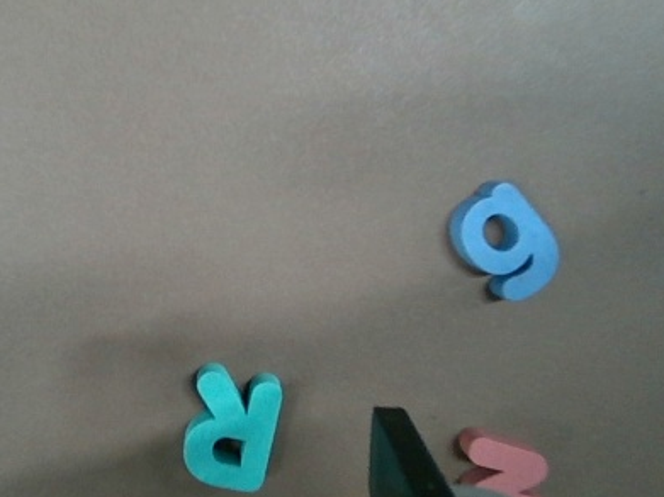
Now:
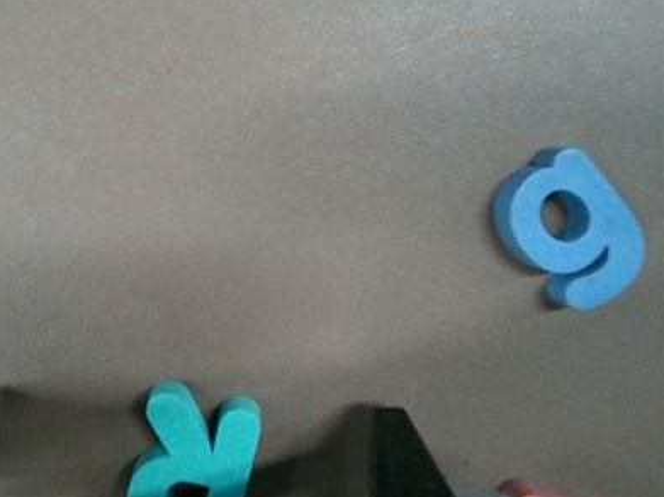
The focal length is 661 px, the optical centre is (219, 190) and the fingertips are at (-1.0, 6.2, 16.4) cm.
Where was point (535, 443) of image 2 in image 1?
[483, 400]
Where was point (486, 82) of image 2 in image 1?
[442, 134]
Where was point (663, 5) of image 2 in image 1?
[569, 74]
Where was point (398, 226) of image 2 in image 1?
[379, 242]
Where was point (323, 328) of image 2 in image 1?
[325, 320]
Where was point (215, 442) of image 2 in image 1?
[248, 407]
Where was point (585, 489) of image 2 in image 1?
[520, 433]
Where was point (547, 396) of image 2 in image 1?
[491, 364]
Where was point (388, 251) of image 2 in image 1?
[371, 261]
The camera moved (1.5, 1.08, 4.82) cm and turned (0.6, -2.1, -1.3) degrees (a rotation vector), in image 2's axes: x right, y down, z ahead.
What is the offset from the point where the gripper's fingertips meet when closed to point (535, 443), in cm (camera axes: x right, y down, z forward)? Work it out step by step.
In image 1: (483, 400)
Lens distortion: small
Corrected for the turn = (483, 400) rotated by (-0.6, 2.1, 1.3) degrees = (507, 417)
Parallax in x = 507 - 535 = -28 px
Pixels from centre = 507 - 219 = 288 px
Depth = (focal length * move right - pixels from centre * move ahead) / parallax = (661 * 1.5 - 288 * 4.82) / (-28) = (991.5 - 1388.16) / (-28) = -396.66 / (-28) = 14.2 cm
Right of the camera = (x - centre x) * depth / focal length = (535 - 219) * 14.2 / 661 = 6.8 cm
Down from the camera = (y - centre y) * depth / focal length = (443 - 190) * 14.2 / 661 = 5.4 cm
Offset = (right, down, depth) - fingertips = (6.8, 5.4, 14.2) - (-1.0, 6.2, 16.4) = (7.8, -0.8, -2.2) cm
Would the fingertips close on that exact spot? no
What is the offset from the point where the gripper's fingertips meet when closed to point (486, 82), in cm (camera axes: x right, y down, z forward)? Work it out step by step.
In image 1: (442, 134)
Lens distortion: small
Corrected for the turn = (442, 134) rotated by (-0.6, 2.1, 1.3) degrees = (470, 146)
Parallax in y = 146 - 82 = 64 px
Pixels from centre = 146 - 190 = -44 px
Depth = (focal length * move down - pixels from centre * move ahead) / parallax = (661 * 1.08 - (-44) * 4.82) / 64 = (713.88 - (-212.08)) / 64 = 925.96 / 64 = 14.5 cm
Right of the camera = (x - centre x) * depth / focal length = (486 - 219) * 14.5 / 661 = 5.9 cm
Down from the camera = (y - centre y) * depth / focal length = (82 - 190) * 14.5 / 661 = -2.4 cm
Offset = (right, down, depth) - fingertips = (5.9, -2.4, 14.5) - (-1.0, 6.2, 16.4) = (6.9, -8.6, -1.9) cm
Would the fingertips close on that exact spot? no
